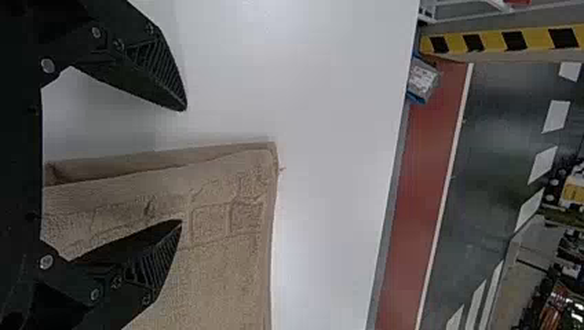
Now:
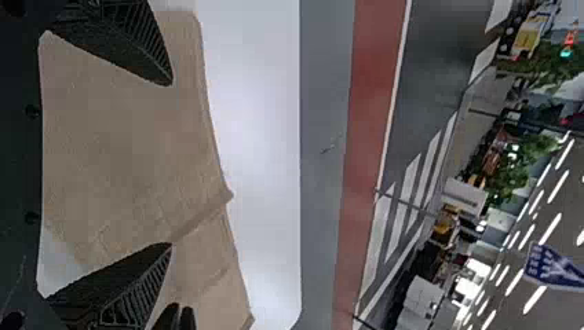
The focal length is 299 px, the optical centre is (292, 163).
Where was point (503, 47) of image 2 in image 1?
[549, 197]
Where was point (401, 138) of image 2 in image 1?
[441, 288]
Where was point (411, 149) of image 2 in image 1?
[451, 300]
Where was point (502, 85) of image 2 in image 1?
[551, 236]
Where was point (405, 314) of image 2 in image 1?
out of view
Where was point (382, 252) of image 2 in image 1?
out of view
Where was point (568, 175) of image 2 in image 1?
out of view
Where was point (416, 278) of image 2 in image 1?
out of view
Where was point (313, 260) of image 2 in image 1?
out of view
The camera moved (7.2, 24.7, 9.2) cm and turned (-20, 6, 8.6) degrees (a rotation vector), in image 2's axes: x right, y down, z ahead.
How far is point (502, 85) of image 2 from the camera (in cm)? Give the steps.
Match in image 1: (551, 236)
Lens distortion: small
Without the rotation = (551, 236) rotated by (20, -6, -8.6) degrees = (500, 95)
Parallax in y = 95 - 85 = 10 px
Pixels from centre = 95 - 163 = -68 px
Depth = (focal length · move down - pixels from centre · move ahead) / parallax = (299 · 24.7 - (-68) · 9.2) / 10 = (7385.3 - (-625.6)) / 10 = 8010.9 / 10 = 801.1 cm
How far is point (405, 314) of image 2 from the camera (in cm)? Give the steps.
Match in image 1: out of view, so can't triangulate
Depth ≈ 771.3 cm
